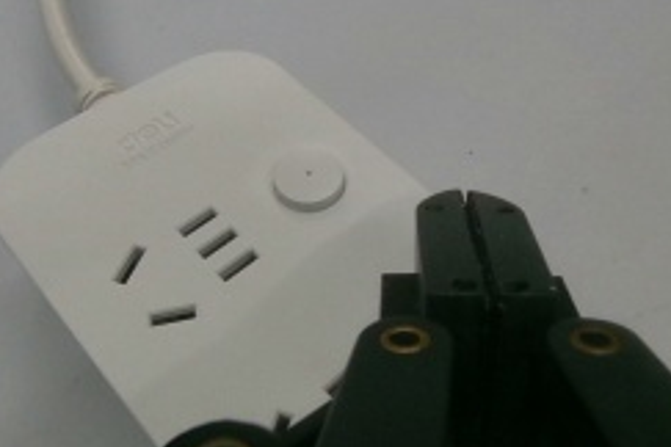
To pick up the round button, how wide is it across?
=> About 1.4 cm.
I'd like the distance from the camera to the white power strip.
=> About 11.5 cm.
